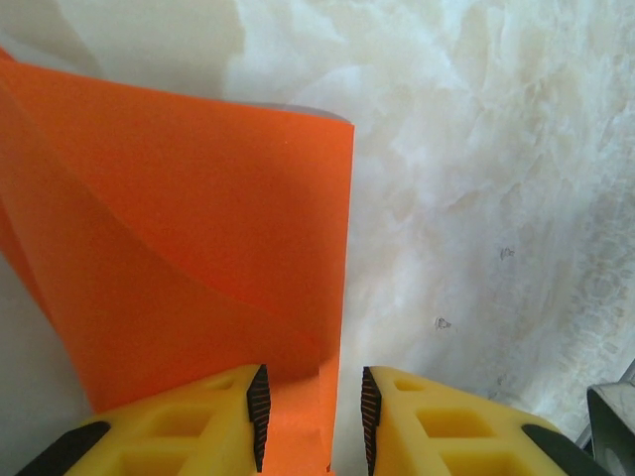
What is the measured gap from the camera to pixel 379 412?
8.1cm

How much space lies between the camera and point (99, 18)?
6.0cm

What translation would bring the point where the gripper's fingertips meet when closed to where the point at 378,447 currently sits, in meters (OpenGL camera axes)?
(0.013, -0.009, 0.012)

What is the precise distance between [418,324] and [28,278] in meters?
0.115

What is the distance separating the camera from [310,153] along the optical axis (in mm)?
87

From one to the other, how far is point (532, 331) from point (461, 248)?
0.352 ft

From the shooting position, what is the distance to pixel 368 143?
0.341ft

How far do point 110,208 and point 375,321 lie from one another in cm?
8.3

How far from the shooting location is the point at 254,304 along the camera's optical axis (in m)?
0.086

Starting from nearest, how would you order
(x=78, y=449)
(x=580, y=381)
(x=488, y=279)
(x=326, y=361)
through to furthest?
(x=78, y=449) < (x=326, y=361) < (x=488, y=279) < (x=580, y=381)

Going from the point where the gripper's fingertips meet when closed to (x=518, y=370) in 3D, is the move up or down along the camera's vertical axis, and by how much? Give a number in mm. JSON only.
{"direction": "down", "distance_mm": 37}

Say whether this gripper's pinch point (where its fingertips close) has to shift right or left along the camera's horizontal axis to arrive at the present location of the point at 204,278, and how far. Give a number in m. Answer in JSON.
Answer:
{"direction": "left", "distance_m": 0.022}

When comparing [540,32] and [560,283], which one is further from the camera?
[560,283]

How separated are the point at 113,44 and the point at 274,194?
0.039 meters

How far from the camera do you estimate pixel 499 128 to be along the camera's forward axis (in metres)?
0.149

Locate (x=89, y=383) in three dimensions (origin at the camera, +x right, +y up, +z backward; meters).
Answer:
(-0.039, -0.025, -0.069)

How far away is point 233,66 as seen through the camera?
0.076 metres

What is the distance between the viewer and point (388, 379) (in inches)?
3.20

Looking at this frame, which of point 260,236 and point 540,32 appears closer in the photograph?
point 260,236

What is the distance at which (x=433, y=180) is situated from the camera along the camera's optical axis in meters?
0.126

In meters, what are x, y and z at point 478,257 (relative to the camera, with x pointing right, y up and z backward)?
(0.068, -0.006, -0.157)

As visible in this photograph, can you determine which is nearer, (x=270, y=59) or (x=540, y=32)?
(x=270, y=59)

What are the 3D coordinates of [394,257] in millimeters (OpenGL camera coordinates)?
(26, -5, -121)

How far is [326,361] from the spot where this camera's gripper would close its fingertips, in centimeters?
1.3

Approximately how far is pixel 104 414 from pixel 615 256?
0.376 metres

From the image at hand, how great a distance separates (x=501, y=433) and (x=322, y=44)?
8.5 centimetres

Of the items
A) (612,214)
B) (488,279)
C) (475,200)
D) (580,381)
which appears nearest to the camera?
(475,200)
